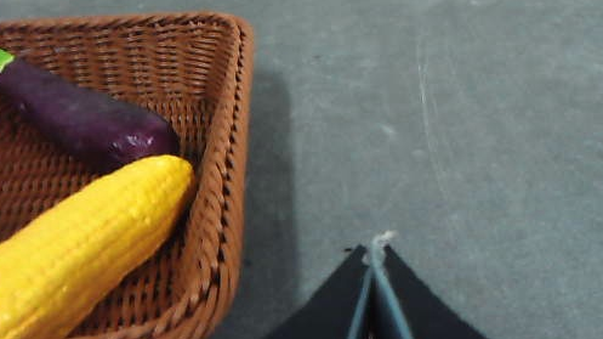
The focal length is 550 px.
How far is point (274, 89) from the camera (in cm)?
43.6
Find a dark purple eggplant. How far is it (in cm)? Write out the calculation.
Location: (85, 118)
Edges: (69, 151), (94, 90)
Apparent span = sqrt((94 - 69)^2 + (151 - 90)^2) = 66 px
Real span: about 3.9 cm
Depth = focal length * real span / apparent span = 550 * 3.9 / 66 = 32.5 cm
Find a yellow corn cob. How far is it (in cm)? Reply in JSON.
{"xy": [85, 243], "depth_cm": 22.5}
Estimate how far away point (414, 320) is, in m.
0.091
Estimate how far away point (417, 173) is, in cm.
35.2
